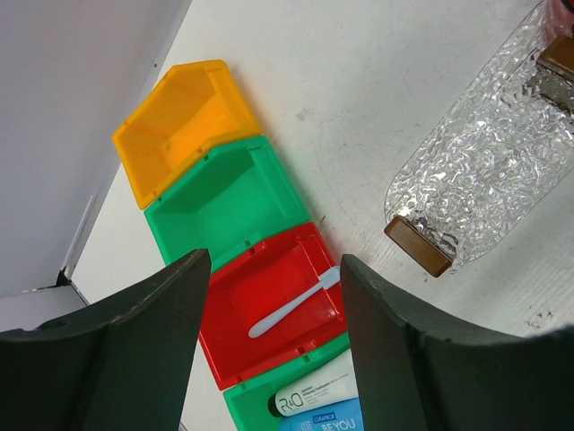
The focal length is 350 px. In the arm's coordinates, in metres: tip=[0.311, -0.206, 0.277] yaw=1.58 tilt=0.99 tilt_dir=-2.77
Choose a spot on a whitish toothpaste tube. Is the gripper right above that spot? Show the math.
Whitish toothpaste tube: at (332, 383)
Going straight down, the gripper lands at: (398, 240)
Offset right in the picture ≈ -0.059 m
Offset up in the picture ≈ -0.152 m
Picture right, in the arm's axes = (cos(yaw), sin(yaw)) = (cos(1.58), sin(1.58)) = (-0.009, 1.000)
Picture up, in the arm's axes = (-sin(yaw), cos(yaw)) = (-1.000, -0.009)
Move = offset right · picture right + offset up · picture up = -0.059 · (-0.009, 1.000) + (-0.152) · (-1.000, -0.009) = (0.153, -0.058) m
Target = tip + move = (0.311, -0.206) + (0.153, -0.058) = (0.464, -0.264) m
Length of the move = √(0.153² + (-0.058)²) = 0.164 m
Lined up (within 0.02 m)? 0.164 ≥ 0.02, so no
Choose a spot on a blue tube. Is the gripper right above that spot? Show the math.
Blue tube: at (342, 417)
Going straight down, the gripper lands at: (398, 240)
Offset right in the picture ≈ -0.049 m
Offset up in the picture ≈ -0.186 m
Picture right, in the arm's axes = (cos(yaw), sin(yaw)) = (cos(1.58), sin(1.58)) = (-0.009, 1.000)
Picture up, in the arm's axes = (-sin(yaw), cos(yaw)) = (-1.000, -0.009)
Move = offset right · picture right + offset up · picture up = -0.049 · (-0.009, 1.000) + (-0.186) · (-1.000, -0.009) = (0.186, -0.047) m
Target = tip + move = (0.311, -0.206) + (0.186, -0.047) = (0.497, -0.253) m
Length of the move = √(0.186² + (-0.047)²) = 0.192 m
Lined up (within 0.02 m)? 0.192 ≥ 0.02, so no
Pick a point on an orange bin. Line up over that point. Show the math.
Orange bin: at (195, 111)
Going straight down, the gripper lands at: (398, 240)
Offset right in the picture ≈ -0.279 m
Offset up in the picture ≈ 0.175 m
Picture right, in the arm's axes = (cos(yaw), sin(yaw)) = (cos(1.58), sin(1.58)) = (-0.009, 1.000)
Picture up, in the arm's axes = (-sin(yaw), cos(yaw)) = (-1.000, -0.009)
Move = offset right · picture right + offset up · picture up = -0.279 · (-0.009, 1.000) + 0.175 · (-1.000, -0.009) = (-0.172, -0.281) m
Target = tip + move = (0.311, -0.206) + (-0.172, -0.281) = (0.139, -0.487) m
Length of the move = √((-0.172)² + (-0.281)²) = 0.329 m
Lined up before moving (within 0.02 m)? 0.329 ≥ 0.02, so no
